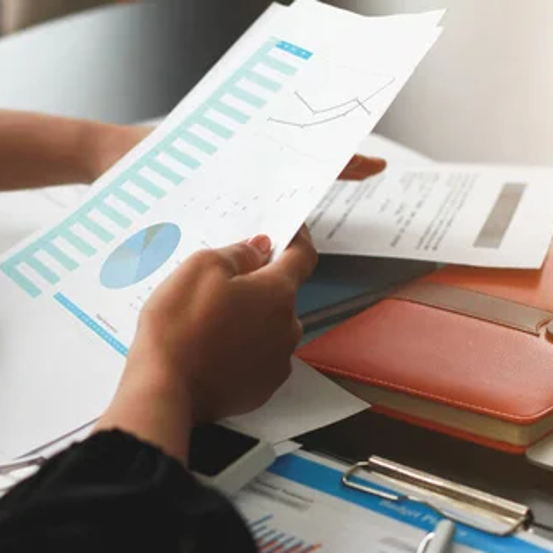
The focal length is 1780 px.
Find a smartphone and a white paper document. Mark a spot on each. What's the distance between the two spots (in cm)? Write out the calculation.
Smartphone: pixel (226, 457), depth ~ 97.2 cm
White paper document: pixel (447, 216), depth ~ 125.1 cm
Difference across the image ~ 22.0 cm
Depth difference = 125.1 - 97.2 = 27.9 cm
Distance = sqrt(difference across the image**2 + depth difference**2) = sqrt(22.0**2 + 27.9**2) = 35.5 cm
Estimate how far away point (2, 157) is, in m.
1.381
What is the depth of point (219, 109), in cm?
115.7
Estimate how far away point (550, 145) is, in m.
1.420
